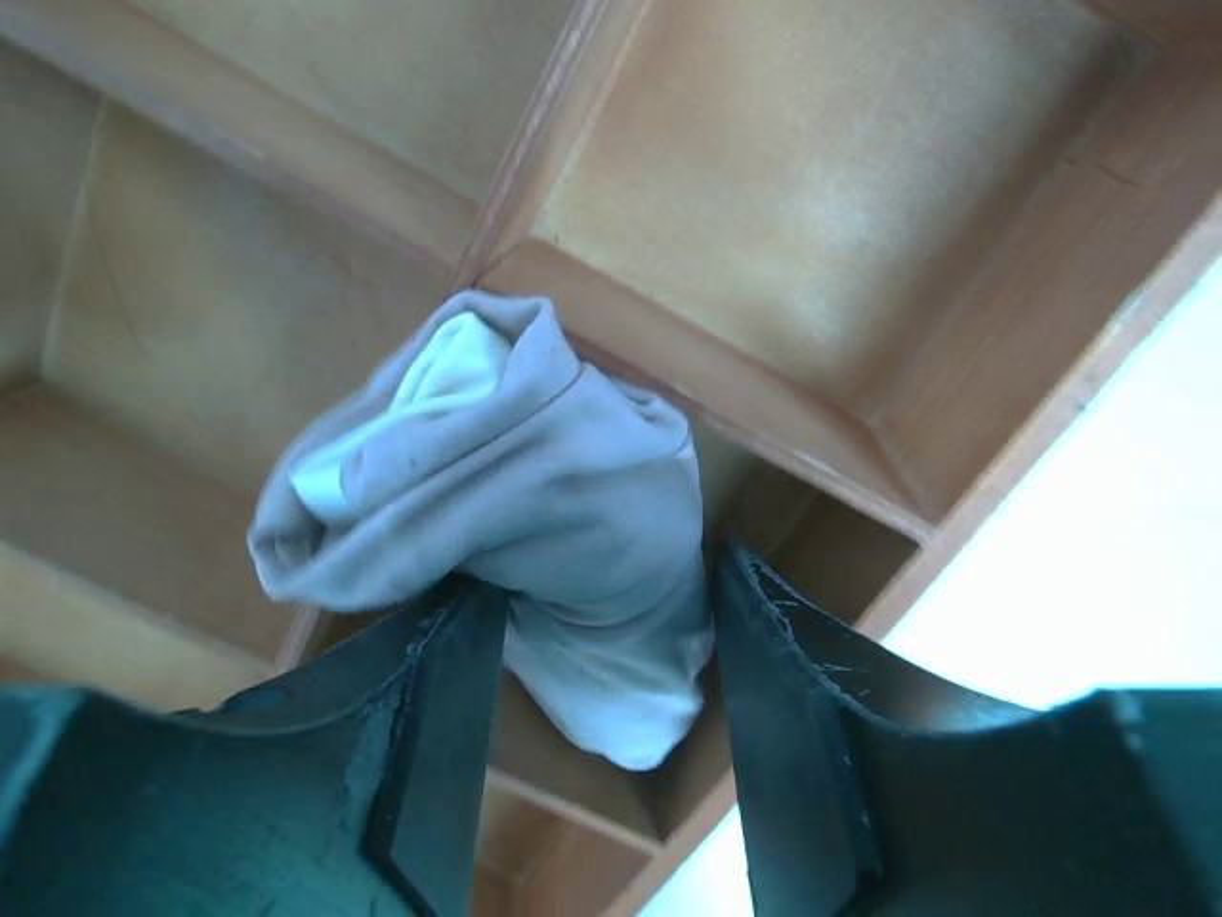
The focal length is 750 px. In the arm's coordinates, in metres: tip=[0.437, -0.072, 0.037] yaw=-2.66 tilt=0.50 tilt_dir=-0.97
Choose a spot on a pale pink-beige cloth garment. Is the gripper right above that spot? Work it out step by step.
Pale pink-beige cloth garment: pixel (489, 457)
Going straight down, the gripper lands at: (608, 553)
Offset right in the picture ≈ -0.011 m
Offset up in the picture ≈ 0.037 m
Picture right, in the arm's axes = (cos(yaw), sin(yaw)) = (cos(-2.66), sin(-2.66)) = (-0.886, -0.463)
Picture up, in the arm's axes = (-sin(yaw), cos(yaw)) = (0.463, -0.886)
Move = offset right × picture right + offset up × picture up = -0.011 × (-0.886, -0.463) + 0.037 × (0.463, -0.886) = (0.027, -0.028) m
Goal = tip + move = (0.437, -0.072) + (0.027, -0.028) = (0.464, -0.100) m
Distance to move = √(0.027² + (-0.028)²) = 0.039 m
Lined up (within 0.02 m)? 0.039 ≥ 0.02, so no
